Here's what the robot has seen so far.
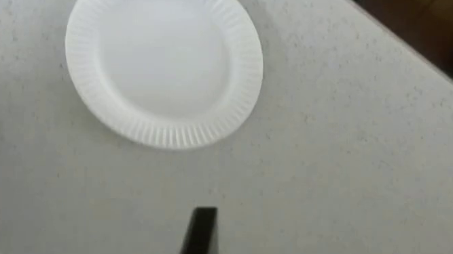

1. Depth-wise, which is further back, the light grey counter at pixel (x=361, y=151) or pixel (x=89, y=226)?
pixel (x=89, y=226)
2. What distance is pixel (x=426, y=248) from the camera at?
68.5cm
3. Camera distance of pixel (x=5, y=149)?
69.1cm
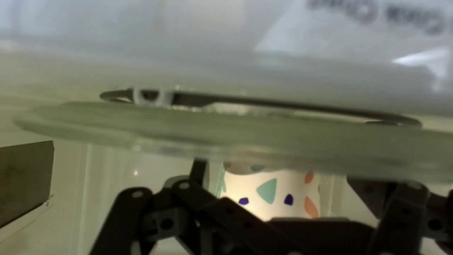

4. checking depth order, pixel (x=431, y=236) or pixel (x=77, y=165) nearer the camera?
pixel (x=431, y=236)
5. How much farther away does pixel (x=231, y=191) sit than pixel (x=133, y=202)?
5.1cm
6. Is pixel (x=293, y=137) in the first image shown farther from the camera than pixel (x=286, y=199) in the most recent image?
yes
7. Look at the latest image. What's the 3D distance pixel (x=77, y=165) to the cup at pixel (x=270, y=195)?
22.5cm
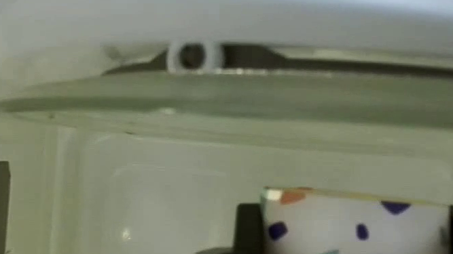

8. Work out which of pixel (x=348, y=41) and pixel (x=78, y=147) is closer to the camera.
pixel (x=348, y=41)
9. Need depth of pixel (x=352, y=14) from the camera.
6.9cm
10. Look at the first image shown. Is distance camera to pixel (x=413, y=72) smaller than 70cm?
yes
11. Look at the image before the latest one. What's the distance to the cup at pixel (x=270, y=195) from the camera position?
14.3cm
